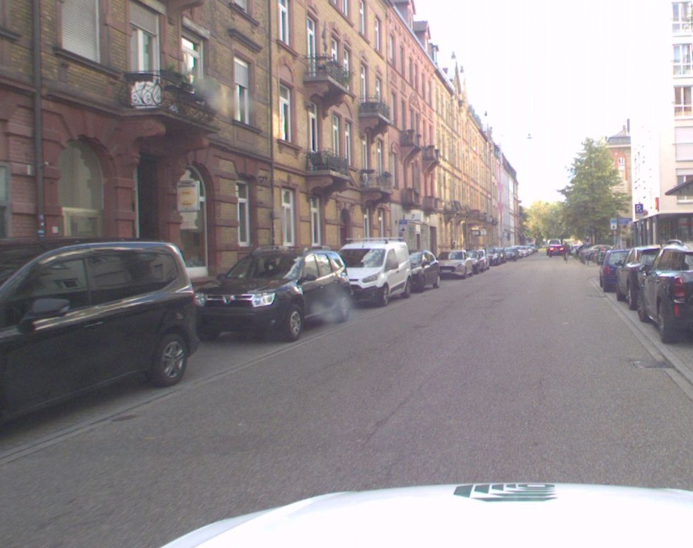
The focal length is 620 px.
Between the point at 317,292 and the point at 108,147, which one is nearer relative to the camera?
the point at 317,292

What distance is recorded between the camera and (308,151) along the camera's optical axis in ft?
81.0

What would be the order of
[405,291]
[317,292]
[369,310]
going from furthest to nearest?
[405,291] → [369,310] → [317,292]

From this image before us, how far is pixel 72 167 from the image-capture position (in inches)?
603

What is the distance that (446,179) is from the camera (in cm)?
5213

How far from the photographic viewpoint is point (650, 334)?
9602mm

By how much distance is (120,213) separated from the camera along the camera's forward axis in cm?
1486

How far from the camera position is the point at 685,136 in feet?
120

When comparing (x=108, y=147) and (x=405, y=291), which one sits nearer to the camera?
(x=108, y=147)

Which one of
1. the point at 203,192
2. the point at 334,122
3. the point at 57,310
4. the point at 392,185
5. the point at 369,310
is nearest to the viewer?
the point at 57,310

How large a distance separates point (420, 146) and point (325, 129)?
44.0 feet

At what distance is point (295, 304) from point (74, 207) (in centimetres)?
544

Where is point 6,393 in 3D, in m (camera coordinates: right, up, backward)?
(-2.77, -0.99, -6.21)

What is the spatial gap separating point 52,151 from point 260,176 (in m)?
8.46

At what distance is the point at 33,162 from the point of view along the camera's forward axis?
12944mm

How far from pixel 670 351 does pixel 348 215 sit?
2194 centimetres

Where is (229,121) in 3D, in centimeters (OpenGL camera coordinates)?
(-319, 447, -1946)

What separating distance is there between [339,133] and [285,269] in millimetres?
15477

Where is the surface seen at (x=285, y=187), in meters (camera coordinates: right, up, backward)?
(-1.96, 3.11, -23.32)

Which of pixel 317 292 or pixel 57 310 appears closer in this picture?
pixel 57 310

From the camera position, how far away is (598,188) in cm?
5803

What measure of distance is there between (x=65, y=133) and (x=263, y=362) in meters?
6.97

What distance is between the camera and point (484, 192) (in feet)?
253
